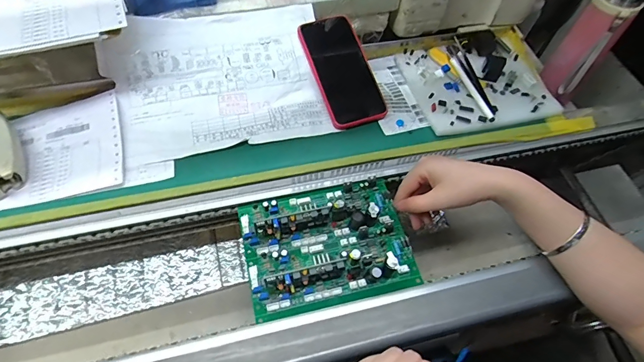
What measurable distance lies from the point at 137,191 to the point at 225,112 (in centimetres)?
14.9

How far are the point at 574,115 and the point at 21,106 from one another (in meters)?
0.731

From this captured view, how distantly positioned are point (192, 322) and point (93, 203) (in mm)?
188

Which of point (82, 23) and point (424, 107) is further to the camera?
point (424, 107)

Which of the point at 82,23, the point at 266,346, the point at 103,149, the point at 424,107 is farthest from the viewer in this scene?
the point at 424,107

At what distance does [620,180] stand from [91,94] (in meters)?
0.794

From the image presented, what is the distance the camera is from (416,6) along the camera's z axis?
603 millimetres

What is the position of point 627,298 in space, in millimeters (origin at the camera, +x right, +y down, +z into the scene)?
(289, 111, 351)

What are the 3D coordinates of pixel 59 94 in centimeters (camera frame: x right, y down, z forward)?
(-33.1, -11.0, 46.9)

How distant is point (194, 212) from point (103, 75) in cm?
22.0

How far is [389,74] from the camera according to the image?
54.4 centimetres

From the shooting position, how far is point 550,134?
504 millimetres

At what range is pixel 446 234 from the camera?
1.773 ft

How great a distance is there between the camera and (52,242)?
0.399 meters

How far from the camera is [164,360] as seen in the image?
13.25 inches

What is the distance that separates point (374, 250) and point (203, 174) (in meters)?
0.215

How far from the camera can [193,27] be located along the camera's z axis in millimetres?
511

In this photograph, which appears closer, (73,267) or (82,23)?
(82,23)

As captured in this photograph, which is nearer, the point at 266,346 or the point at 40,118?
the point at 266,346

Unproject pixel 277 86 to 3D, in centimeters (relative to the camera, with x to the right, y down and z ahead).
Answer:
(-6.1, -12.7, 50.3)

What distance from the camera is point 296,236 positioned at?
1.342ft

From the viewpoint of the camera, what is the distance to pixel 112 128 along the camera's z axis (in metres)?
0.454

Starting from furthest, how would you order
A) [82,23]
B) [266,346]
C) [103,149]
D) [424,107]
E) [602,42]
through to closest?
[602,42]
[424,107]
[103,149]
[82,23]
[266,346]
